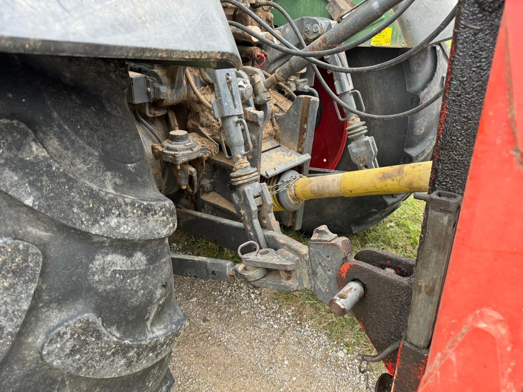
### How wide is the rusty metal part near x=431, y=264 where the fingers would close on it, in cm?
5.6 cm

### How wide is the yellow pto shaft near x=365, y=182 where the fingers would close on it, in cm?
7.3 cm

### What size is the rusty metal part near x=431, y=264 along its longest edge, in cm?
30.3 cm

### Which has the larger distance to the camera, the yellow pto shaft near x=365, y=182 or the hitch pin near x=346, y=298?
The yellow pto shaft

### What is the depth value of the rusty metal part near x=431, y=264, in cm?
114.2 cm

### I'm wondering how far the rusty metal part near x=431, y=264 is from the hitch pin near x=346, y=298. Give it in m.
0.265 m

